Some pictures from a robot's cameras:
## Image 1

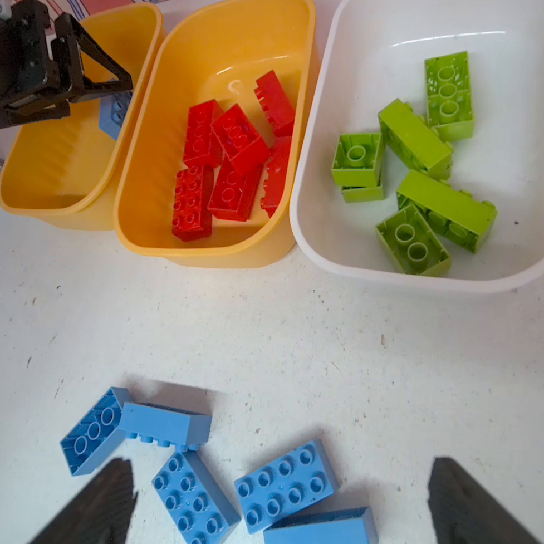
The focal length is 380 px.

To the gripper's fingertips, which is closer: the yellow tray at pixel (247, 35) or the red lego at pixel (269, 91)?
the red lego
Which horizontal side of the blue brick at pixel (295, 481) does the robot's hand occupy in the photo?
left
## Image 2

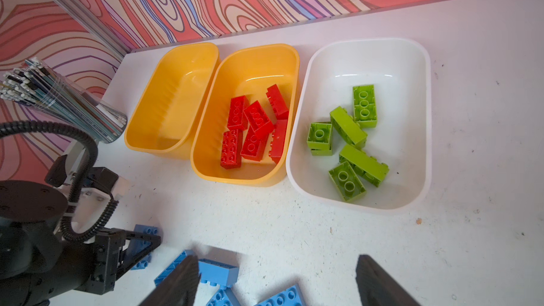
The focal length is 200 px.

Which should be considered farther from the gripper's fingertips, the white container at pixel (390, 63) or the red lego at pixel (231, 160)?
the white container
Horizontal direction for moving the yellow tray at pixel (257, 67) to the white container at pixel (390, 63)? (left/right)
right
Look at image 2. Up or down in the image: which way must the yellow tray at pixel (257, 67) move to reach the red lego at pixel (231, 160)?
down
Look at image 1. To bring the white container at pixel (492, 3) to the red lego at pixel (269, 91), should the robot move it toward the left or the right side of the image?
left
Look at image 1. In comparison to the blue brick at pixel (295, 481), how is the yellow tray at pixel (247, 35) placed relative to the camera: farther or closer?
farther
